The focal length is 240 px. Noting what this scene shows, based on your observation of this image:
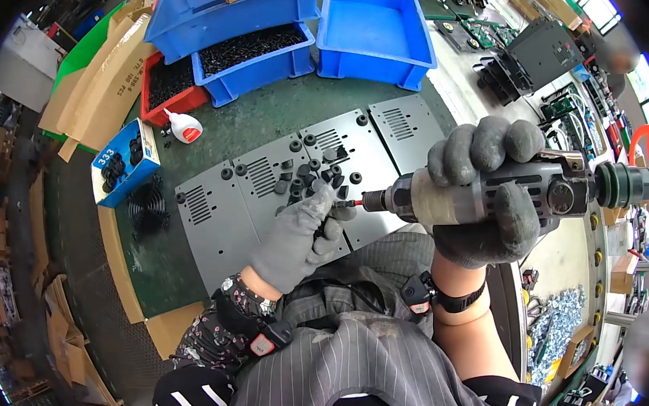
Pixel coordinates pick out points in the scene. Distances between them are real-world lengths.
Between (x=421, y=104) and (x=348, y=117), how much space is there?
0.477 ft

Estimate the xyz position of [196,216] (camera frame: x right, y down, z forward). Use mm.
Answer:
(-204, 20, 338)

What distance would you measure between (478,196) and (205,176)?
367 mm

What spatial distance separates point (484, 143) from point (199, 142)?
0.412 m

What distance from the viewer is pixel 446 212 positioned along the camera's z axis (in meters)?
0.139

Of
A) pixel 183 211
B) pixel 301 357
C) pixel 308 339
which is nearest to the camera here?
pixel 301 357

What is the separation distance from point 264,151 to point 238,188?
0.069 metres

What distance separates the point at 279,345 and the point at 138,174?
1.170ft

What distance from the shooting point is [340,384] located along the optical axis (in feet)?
0.603

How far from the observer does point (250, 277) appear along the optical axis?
23.9 centimetres

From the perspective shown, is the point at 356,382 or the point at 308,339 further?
the point at 308,339

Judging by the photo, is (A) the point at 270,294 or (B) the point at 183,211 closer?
(A) the point at 270,294

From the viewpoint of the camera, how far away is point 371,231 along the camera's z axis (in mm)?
342

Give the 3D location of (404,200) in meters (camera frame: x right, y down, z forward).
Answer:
(0.057, -0.002, 0.161)

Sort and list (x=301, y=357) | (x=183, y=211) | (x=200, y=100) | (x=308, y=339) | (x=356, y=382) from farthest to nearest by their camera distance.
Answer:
(x=200, y=100), (x=183, y=211), (x=308, y=339), (x=301, y=357), (x=356, y=382)

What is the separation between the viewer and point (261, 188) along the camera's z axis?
0.346 m

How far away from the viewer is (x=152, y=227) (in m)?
0.339

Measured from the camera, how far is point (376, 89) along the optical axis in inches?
15.35

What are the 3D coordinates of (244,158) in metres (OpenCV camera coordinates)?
(-0.125, -0.071, 0.355)

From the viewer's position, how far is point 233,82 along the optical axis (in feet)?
1.102

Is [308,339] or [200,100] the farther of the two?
[200,100]

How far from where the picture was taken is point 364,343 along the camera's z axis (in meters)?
0.212

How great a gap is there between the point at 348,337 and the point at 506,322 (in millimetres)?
476
